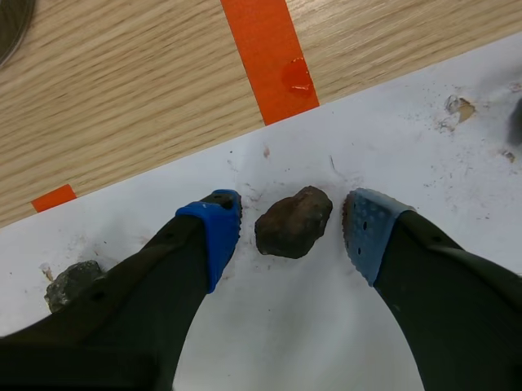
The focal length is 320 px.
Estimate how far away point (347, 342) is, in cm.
13.2
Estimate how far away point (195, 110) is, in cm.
11.7
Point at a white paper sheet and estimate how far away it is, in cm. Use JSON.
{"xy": [302, 323], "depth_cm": 13.2}
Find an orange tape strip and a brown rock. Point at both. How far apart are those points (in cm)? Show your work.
Orange tape strip: pixel (262, 26), depth ≈ 10.8 cm
Brown rock: pixel (294, 221), depth ≈ 10.4 cm
Difference in the image plane ≈ 6.7 cm
Depth difference = 10.8 - 10.4 = 0.4 cm
Distance = √(difference in the image plane² + depth difference²) = √(6.7² + 0.4²) = 6.7 cm
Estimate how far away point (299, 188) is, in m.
0.119
